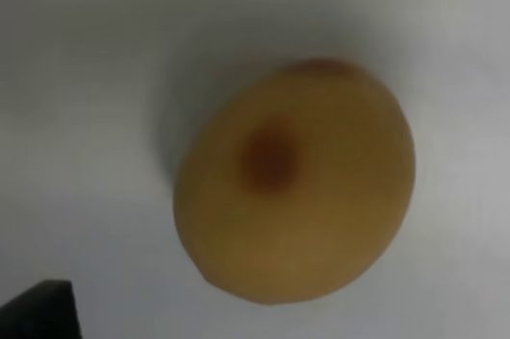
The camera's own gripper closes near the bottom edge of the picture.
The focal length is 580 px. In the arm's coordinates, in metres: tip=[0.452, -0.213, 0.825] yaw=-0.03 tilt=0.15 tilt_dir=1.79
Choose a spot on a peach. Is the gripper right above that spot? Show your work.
Peach: pixel (293, 184)
Where the gripper would land: (320, 281)
Gap right in the image ≈ -0.007 m
Gap up in the image ≈ 0.024 m
Image right, in the arm's axes = (cos(yaw), sin(yaw)) = (cos(-0.03), sin(-0.03)) = (1.000, -0.030)
Image up, in the arm's axes = (-sin(yaw), cos(yaw)) = (0.030, 1.000)
Move = gap right × image right + gap up × image up = -0.007 × (1.000, -0.030) + 0.024 × (0.030, 1.000) = (-0.006, 0.024) m
Goal = tip + move = (0.452, -0.213) + (-0.006, 0.024) = (0.446, -0.189) m
Length of the move = √((-0.006)² + 0.024²) = 0.025 m
Lined up (within 0.02 m)? 0.025 ≥ 0.02, so no
